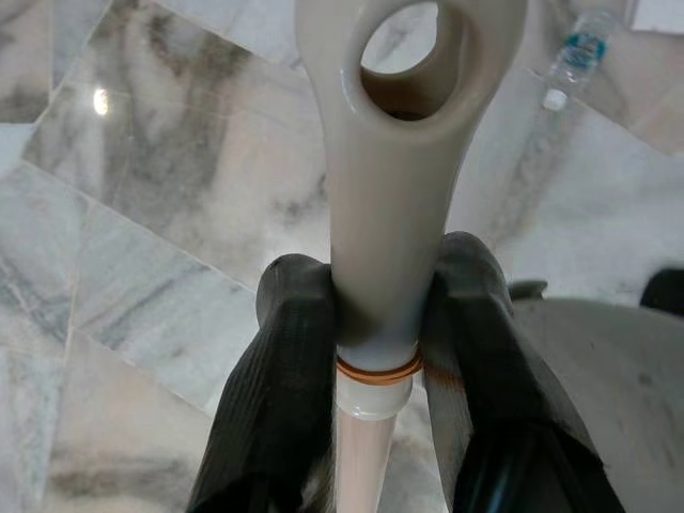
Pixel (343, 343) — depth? Roughly 9.2 cm
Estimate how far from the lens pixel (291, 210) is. Roughly 66.9 cm
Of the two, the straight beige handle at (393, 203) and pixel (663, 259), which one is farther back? Pixel (663, 259)
